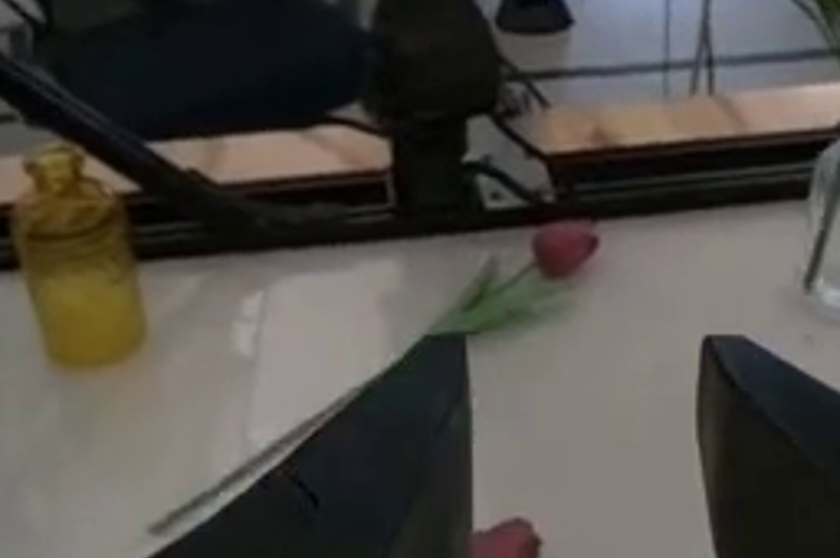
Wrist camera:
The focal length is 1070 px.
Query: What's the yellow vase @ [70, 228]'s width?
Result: 6 centimeters.
